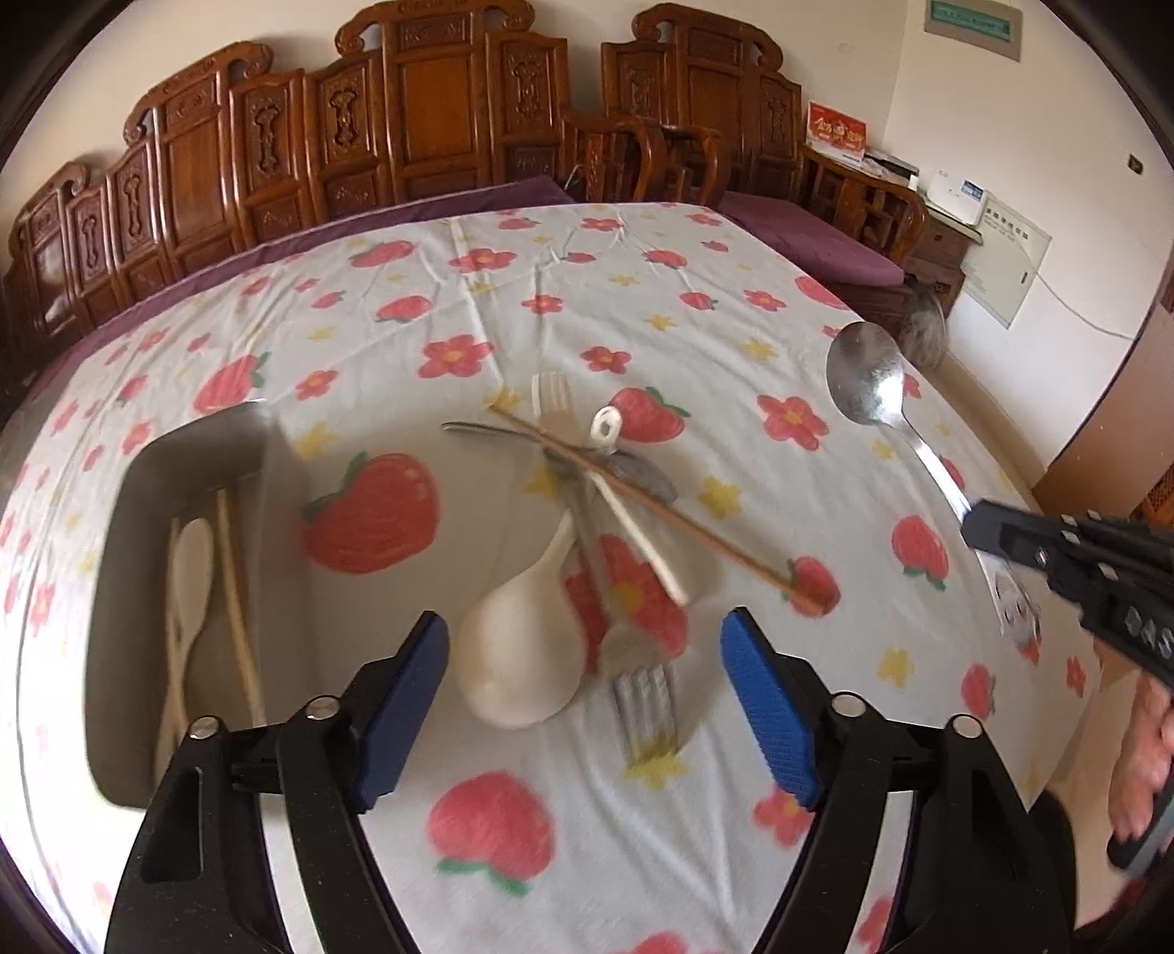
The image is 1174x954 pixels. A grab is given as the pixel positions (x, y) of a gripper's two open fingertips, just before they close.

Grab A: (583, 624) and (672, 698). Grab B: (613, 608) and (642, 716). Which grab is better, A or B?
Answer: B

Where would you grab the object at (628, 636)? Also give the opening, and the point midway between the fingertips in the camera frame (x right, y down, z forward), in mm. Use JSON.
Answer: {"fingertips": [[626, 605], [630, 721]], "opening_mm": 53, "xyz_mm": [18, 68, 181]}

